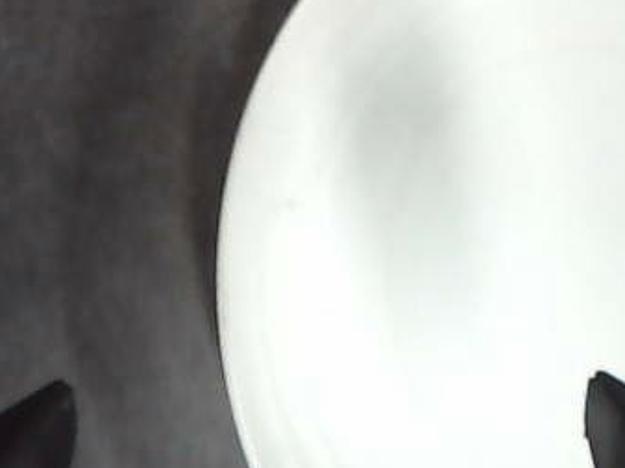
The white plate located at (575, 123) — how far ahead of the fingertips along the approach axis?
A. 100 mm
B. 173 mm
A

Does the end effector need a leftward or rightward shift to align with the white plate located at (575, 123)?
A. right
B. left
A

